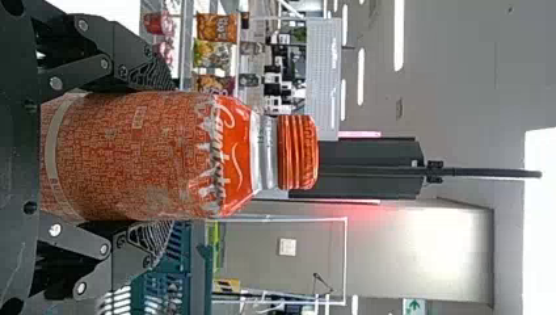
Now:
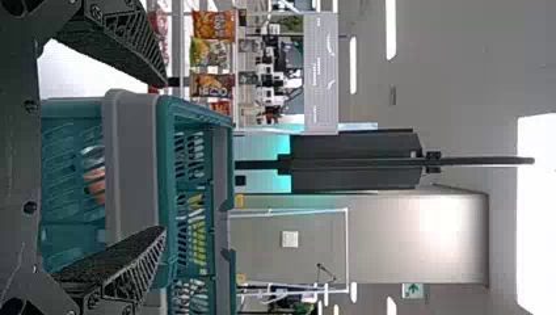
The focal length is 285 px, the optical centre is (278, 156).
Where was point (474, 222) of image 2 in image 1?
[478, 238]
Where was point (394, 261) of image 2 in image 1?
[393, 275]
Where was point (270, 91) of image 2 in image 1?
[278, 100]
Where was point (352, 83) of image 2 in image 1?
[359, 94]
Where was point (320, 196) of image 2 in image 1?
[320, 204]
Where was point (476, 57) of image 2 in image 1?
[484, 69]
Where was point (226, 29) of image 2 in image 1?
[229, 32]
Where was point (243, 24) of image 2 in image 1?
[245, 27]
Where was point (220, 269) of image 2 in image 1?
[195, 266]
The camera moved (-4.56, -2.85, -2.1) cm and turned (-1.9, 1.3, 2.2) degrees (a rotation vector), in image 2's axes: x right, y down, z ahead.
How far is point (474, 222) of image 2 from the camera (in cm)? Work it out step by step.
In image 1: (478, 238)
Lens distortion: small
Without the rotation = (478, 238) rotated by (1.9, -1.3, -2.2) degrees = (470, 219)
Disparity in x = 470 - 474 = -4 px, too small to triangulate
Depth by eye ≈ 216.6 cm
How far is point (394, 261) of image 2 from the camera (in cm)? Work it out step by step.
In image 1: (393, 275)
Lens distortion: small
Without the rotation = (393, 275) rotated by (1.9, -1.3, -2.2) degrees = (388, 259)
Disparity in x = 388 - 394 = -6 px, too small to triangulate
Depth by eye ≈ 221.4 cm
